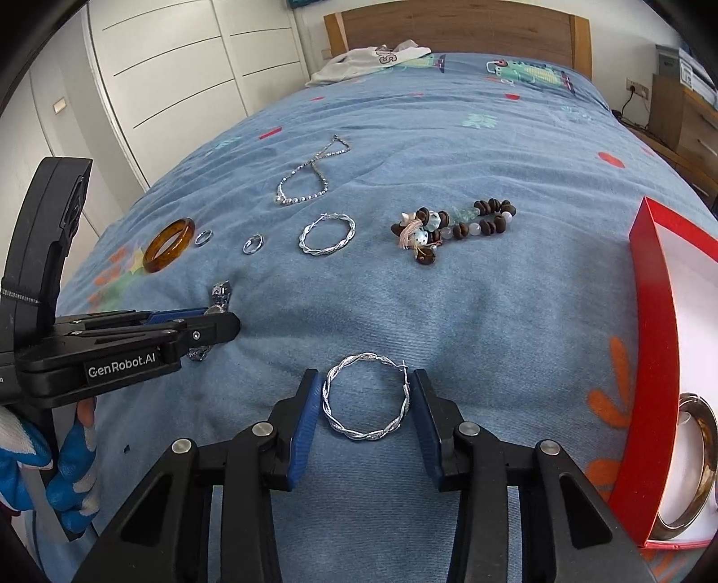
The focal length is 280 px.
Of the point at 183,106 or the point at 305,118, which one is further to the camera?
the point at 183,106

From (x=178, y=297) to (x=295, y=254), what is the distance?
4.15 inches

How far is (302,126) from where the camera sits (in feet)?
1.288

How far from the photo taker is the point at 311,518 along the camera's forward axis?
8.2cm

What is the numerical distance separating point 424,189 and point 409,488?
0.179 metres

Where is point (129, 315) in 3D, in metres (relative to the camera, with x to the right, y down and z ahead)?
(-0.155, 0.007, 0.132)

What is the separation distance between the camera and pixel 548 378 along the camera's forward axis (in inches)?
3.74

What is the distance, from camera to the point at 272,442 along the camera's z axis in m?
0.072

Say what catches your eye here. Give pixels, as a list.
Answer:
- twisted silver hoop [366,411]
- wooden headboard [453,22]
- metal bangle [693,467]
- bead bracelet [453,224]
- red box [660,340]

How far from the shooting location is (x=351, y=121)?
0.352 metres

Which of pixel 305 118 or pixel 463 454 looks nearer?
pixel 463 454

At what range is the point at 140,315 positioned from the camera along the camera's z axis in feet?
0.460

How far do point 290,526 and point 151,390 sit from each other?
0.130m

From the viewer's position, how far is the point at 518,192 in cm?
17.7

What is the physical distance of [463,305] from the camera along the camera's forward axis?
0.406ft

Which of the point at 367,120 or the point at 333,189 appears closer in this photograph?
the point at 333,189

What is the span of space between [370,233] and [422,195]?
0.050 meters

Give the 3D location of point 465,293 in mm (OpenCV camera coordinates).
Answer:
(48, -6, 128)
